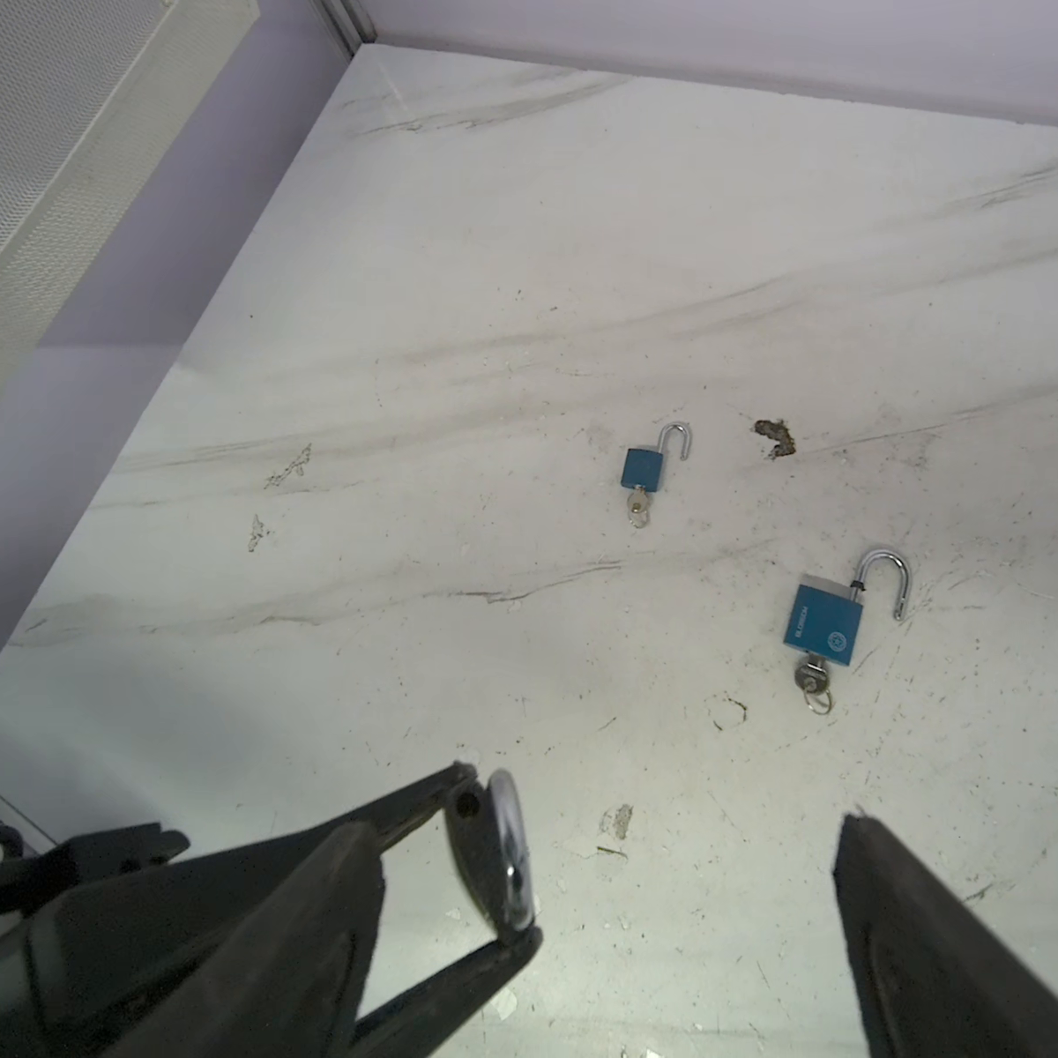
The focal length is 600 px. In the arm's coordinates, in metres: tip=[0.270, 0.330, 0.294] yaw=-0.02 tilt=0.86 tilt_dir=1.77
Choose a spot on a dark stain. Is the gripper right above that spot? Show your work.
Dark stain: pixel (772, 428)
Spot straight below the gripper: (709, 779)
Offset right in the image ≈ 0.057 m
Offset up in the image ≈ 0.204 m
Image right, in the arm's axes = (cos(yaw), sin(yaw)) = (cos(-0.02), sin(-0.02)) = (1.000, -0.020)
Image up, in the arm's axes = (-sin(yaw), cos(yaw)) = (0.020, 1.000)
Move = offset right × image right + offset up × image up = 0.057 × (1.000, -0.020) + 0.204 × (0.020, 1.000) = (0.061, 0.203) m
New position = tip + move = (0.270, 0.330) + (0.061, 0.203) = (0.331, 0.533) m
Distance to move = √(0.061² + 0.203²) = 0.212 m
Lined up (within 0.02 m)? 0.212 ≥ 0.02, so no
